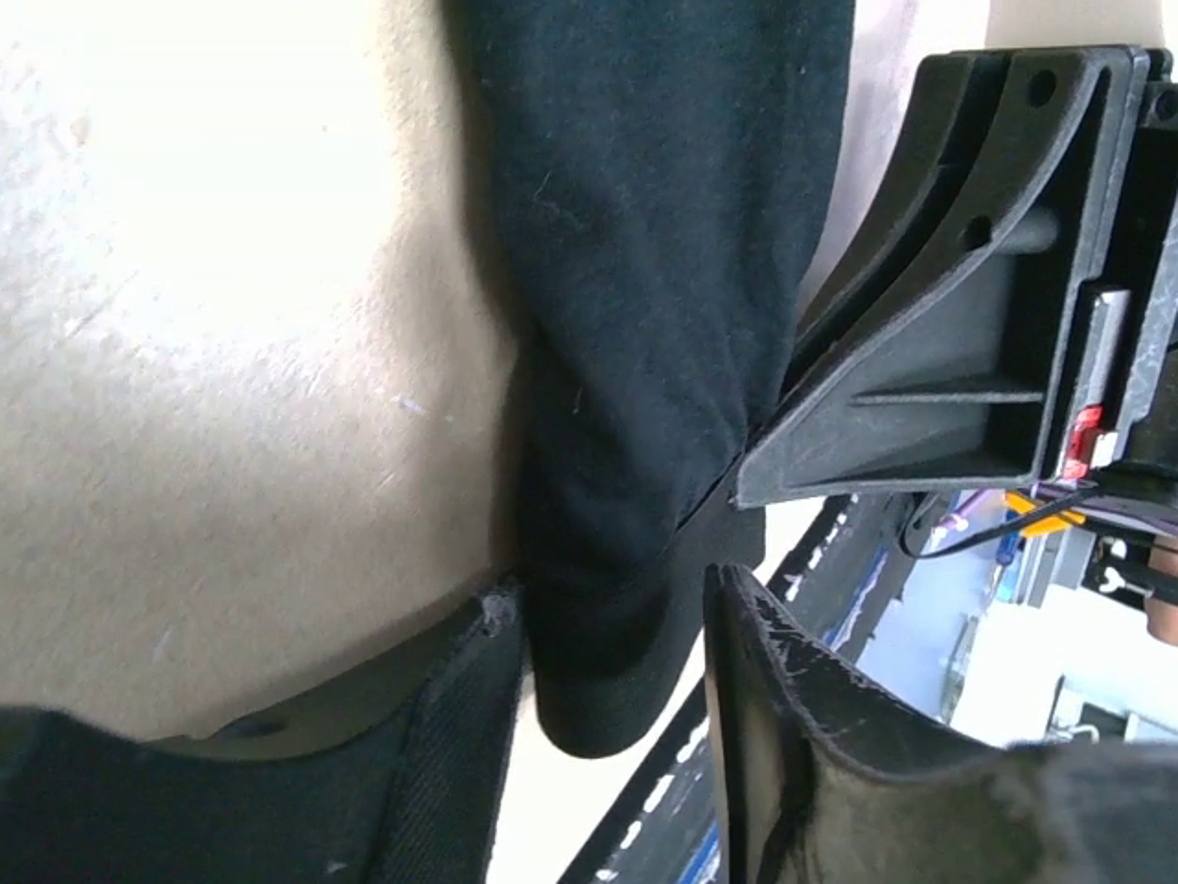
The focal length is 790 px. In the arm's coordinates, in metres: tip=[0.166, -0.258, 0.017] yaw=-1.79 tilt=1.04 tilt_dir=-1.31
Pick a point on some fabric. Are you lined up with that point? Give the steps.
Fabric: pixel (661, 102)
Going straight down, the gripper lands at: (629, 583)
Error right in the image ≈ 0.018 m
Error up in the image ≈ 0.083 m
Image right, in the arm's axes = (cos(yaw), sin(yaw)) = (cos(-1.79), sin(-1.79)) = (-0.217, -0.976)
Image up, in the arm's axes = (-sin(yaw), cos(yaw)) = (0.976, -0.217)
Move = error right × image right + error up × image up = 0.018 × (-0.217, -0.976) + 0.083 × (0.976, -0.217) = (0.077, -0.036) m
Goal = tip + move = (0.166, -0.258) + (0.077, -0.036) = (0.243, -0.294) m
Distance to move = √(0.077² + (-0.036)²) = 0.085 m
Lined up (within 0.02 m)? 0.085 ≥ 0.02, so no
